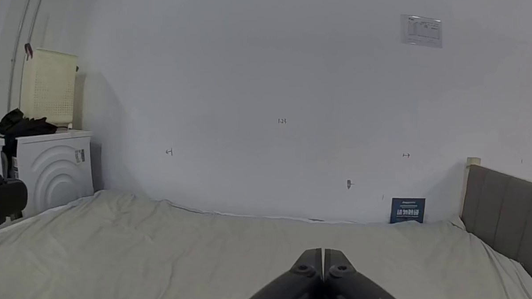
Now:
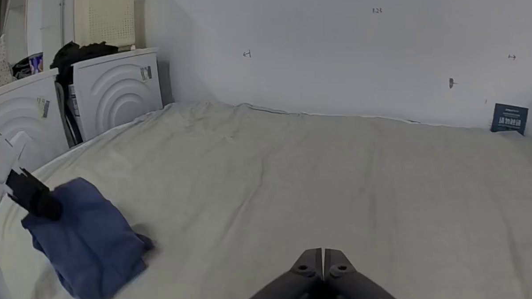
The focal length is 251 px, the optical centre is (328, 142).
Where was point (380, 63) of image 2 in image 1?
[284, 169]
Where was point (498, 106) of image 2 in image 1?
[395, 200]
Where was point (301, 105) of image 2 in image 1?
[216, 204]
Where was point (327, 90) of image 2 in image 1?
[238, 191]
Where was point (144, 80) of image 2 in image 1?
[77, 162]
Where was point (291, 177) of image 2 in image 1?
[194, 280]
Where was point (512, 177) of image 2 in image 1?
[389, 273]
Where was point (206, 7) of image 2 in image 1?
[136, 101]
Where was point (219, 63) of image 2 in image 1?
[145, 157]
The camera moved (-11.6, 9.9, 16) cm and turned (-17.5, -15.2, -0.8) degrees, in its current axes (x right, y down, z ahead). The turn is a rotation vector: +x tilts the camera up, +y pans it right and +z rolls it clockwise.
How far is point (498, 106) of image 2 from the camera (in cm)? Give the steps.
Match in image 1: (395, 200)
Lens distortion: too large to triangulate
Estimated depth ≈ 95.4 cm
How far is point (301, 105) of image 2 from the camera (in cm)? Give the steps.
Match in image 1: (216, 204)
Lens distortion: too large to triangulate
Estimated depth ≈ 121.3 cm
